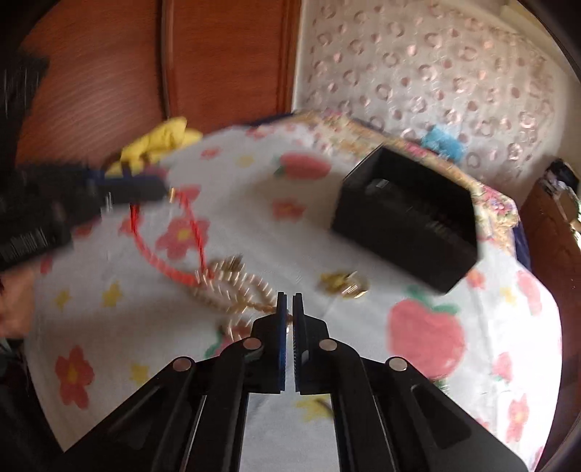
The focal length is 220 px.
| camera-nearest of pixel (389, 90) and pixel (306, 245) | Pixel (306, 245) |
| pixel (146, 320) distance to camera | 135 mm |
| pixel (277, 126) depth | 939 mm |
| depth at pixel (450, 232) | 192 mm |
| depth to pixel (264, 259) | 181 mm |
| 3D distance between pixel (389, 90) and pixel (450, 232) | 1918 mm |
